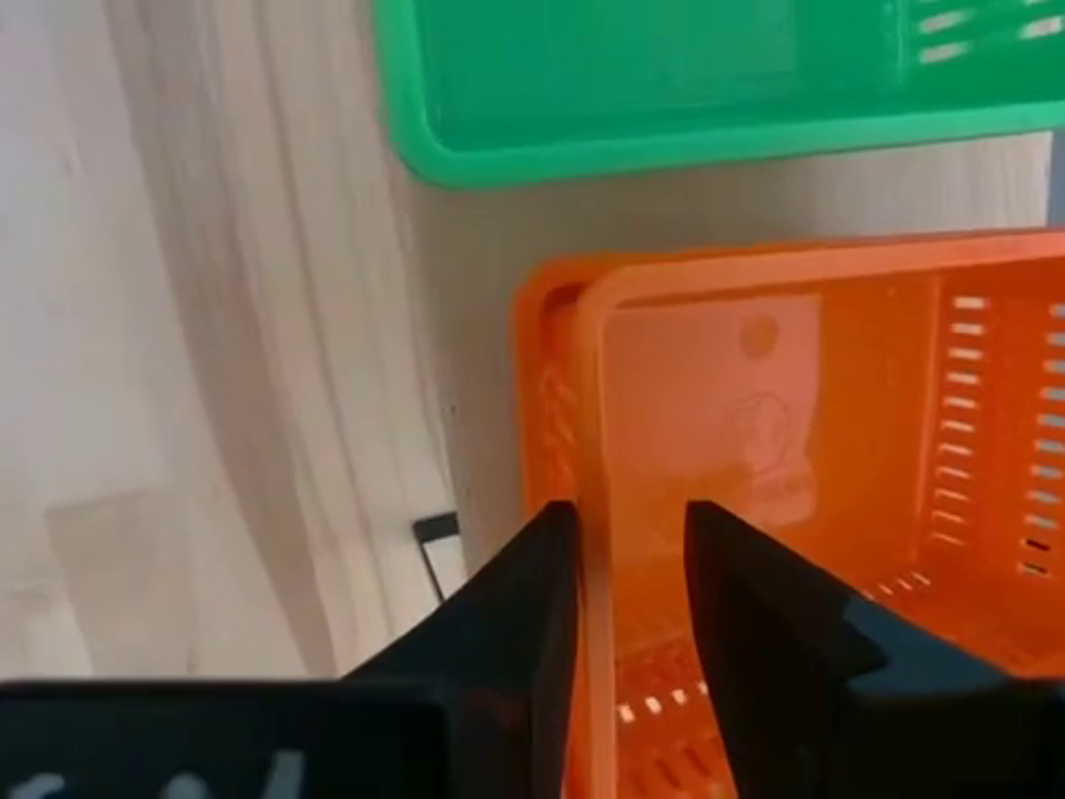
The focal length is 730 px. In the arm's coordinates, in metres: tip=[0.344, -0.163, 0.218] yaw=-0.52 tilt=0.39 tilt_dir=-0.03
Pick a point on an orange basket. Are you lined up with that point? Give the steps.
Orange basket: at (904, 391)
Where the gripper would land: (521, 431)
Offset right in the picture ≈ 0.116 m
Offset up in the picture ≈ 0.003 m
Picture right, in the arm's axes = (cos(yaw), sin(yaw)) = (cos(-0.52), sin(-0.52)) = (0.868, -0.497)
Picture up, in the arm's axes = (-sin(yaw), cos(yaw)) = (0.497, 0.868)
Move = offset right × picture right + offset up × picture up = 0.116 × (0.868, -0.497) + 0.003 × (0.497, 0.868) = (0.102, -0.055) m
New position = tip + move = (0.344, -0.163) + (0.102, -0.055) = (0.446, -0.218) m
Length of the move = √(0.102² + (-0.055)²) = 0.116 m
Lined up (within 0.02 m)? 0.116 ≥ 0.02, so no
